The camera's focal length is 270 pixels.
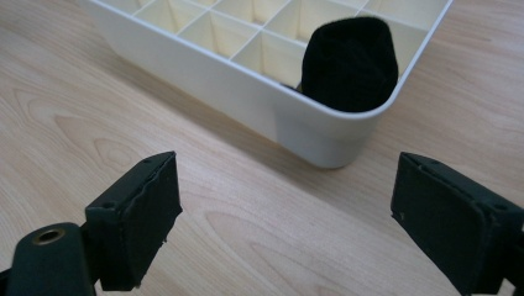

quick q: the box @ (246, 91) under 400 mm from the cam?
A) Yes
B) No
A) Yes
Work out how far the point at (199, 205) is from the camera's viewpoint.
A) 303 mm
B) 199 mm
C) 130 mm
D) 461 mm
B) 199 mm
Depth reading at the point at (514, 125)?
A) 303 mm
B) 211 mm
B) 211 mm
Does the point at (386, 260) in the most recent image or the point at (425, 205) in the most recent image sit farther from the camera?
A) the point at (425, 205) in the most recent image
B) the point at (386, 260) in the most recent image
B) the point at (386, 260) in the most recent image
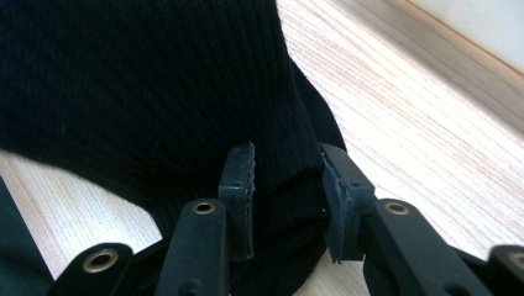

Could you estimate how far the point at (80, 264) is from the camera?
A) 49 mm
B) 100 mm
A) 49 mm
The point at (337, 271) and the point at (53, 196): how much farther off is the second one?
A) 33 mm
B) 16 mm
A) 33 mm
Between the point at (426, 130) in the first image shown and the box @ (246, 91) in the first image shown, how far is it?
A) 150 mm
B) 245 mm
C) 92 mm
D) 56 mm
A) 150 mm
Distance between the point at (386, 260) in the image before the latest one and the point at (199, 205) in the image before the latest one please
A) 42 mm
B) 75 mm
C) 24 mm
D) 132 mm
D) 132 mm
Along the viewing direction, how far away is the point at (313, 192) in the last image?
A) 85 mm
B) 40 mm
A) 85 mm
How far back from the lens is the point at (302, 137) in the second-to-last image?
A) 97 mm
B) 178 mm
B) 178 mm
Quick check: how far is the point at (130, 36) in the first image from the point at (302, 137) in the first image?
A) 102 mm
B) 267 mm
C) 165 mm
C) 165 mm
